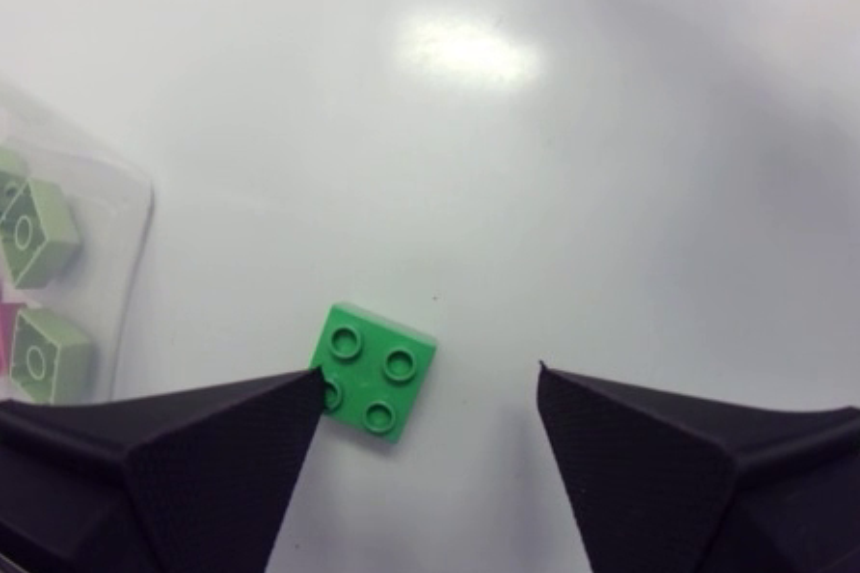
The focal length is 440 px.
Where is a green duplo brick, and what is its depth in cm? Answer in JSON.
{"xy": [375, 369], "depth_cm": 12.0}
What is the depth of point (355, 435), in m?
0.136
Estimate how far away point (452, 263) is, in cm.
13.9
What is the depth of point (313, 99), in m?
0.141
